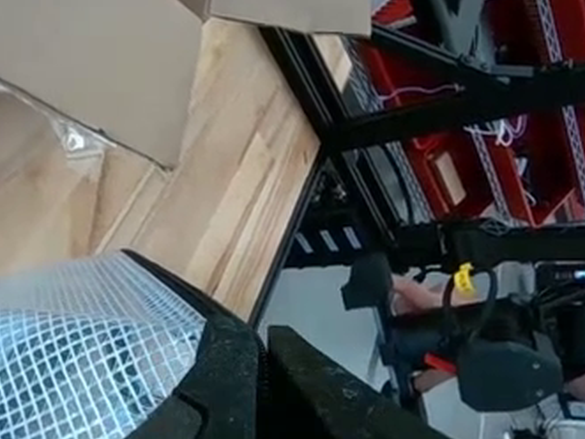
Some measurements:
Please determine whether the spot at pixel (455,207) is closer to the camera than the spot at pixel (280,147). Yes or no?
No.
Estimate the camera's range to the spot at pixel (419,146).
2.699 m.
So how far away from us is the spot at pixel (545,199) in this picture?
2.866 m.
What is the true 3D distance from the spot at pixel (280,147) to the spot at pixel (545,199)?
2.456 m.
